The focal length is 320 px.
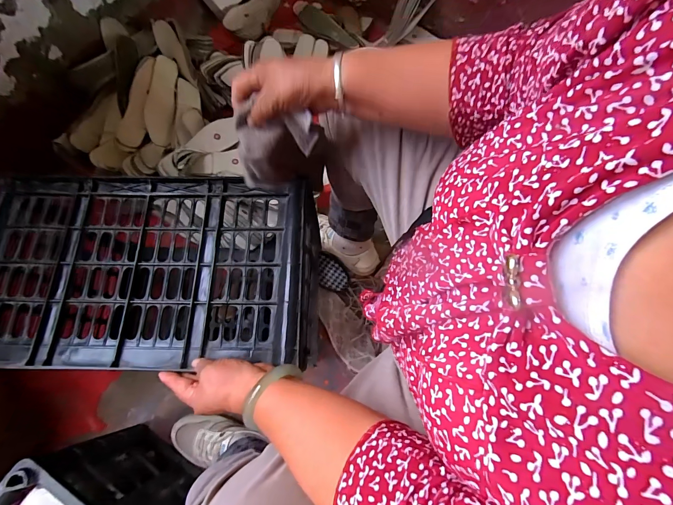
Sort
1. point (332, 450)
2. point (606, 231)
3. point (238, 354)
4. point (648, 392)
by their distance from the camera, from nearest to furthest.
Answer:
point (648, 392), point (606, 231), point (332, 450), point (238, 354)

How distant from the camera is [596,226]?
157 mm

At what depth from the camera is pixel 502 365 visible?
0.17 m

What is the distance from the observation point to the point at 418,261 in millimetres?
314

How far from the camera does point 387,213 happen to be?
48.4cm

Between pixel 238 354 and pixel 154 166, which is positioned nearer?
pixel 238 354

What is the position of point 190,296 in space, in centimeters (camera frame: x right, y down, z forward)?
(-19.8, 6.0, 44.0)

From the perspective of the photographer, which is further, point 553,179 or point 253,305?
point 253,305

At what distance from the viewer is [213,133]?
824 millimetres

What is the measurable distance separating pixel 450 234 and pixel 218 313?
1.046 feet

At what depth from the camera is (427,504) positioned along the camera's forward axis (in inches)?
8.39

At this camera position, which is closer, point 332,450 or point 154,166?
point 332,450

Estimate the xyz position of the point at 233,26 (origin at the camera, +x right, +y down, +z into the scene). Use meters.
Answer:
(-0.334, -0.737, 1.055)

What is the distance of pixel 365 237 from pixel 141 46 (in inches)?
31.03

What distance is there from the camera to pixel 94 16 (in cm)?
80.5

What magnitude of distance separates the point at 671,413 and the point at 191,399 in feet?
1.26

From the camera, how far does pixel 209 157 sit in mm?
763

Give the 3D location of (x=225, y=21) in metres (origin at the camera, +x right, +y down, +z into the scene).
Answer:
(-0.358, -0.747, 1.050)

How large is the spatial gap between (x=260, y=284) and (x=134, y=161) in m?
0.56

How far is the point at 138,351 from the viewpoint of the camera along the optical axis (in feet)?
1.37

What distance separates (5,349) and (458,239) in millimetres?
565

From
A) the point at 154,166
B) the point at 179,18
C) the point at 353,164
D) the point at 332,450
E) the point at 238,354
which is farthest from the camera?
the point at 179,18

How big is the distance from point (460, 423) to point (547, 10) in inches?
43.75
